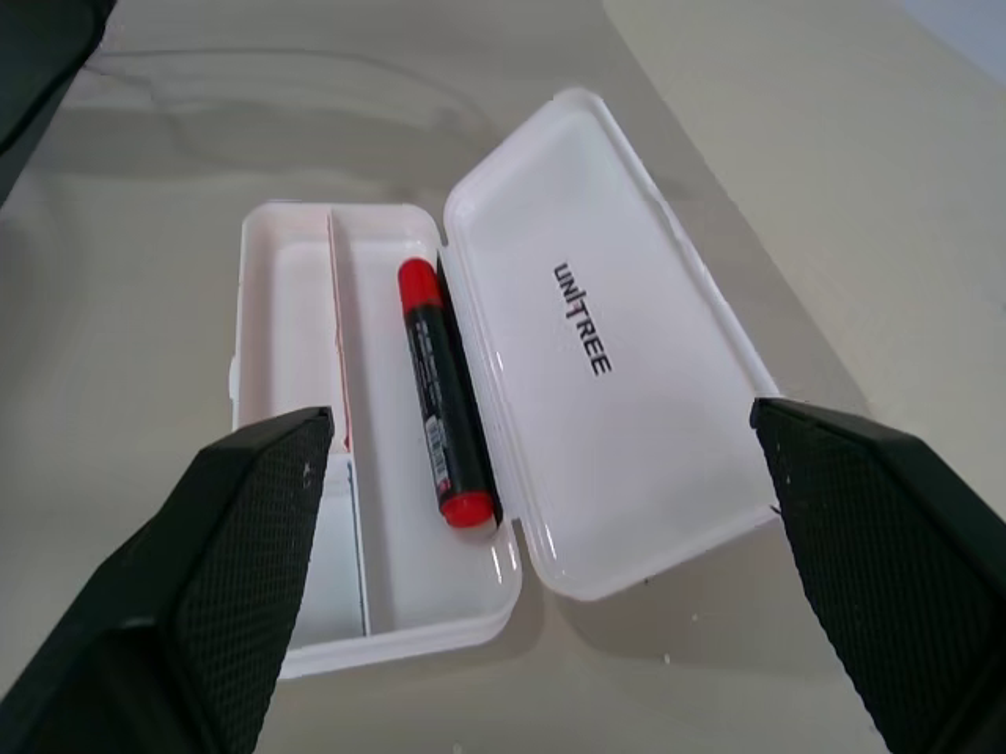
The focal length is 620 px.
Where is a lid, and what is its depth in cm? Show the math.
Position in the image: (616, 368)
Opposite edges: (479, 402), (712, 282)
Size in the image = √((712 − 479)² + (402 − 282)²) = 262 px
Physical size ≈ 9.3 cm
Distance = focal length × physical size ÷ size in the image = 620 × 9.3 ÷ 262 = 22.0 cm
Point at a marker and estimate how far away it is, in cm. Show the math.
Position in the image: (459, 478)
Opposite edges: (420, 397), (462, 389)
Size in the image = √((462 − 420)² + (397 − 389)²) = 43 px
Physical size ≈ 1.6 cm
Distance = focal length × physical size ÷ size in the image = 620 × 1.6 ÷ 43 = 23.1 cm
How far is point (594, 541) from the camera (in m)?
0.192
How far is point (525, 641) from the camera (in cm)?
19.7
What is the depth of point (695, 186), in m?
0.372
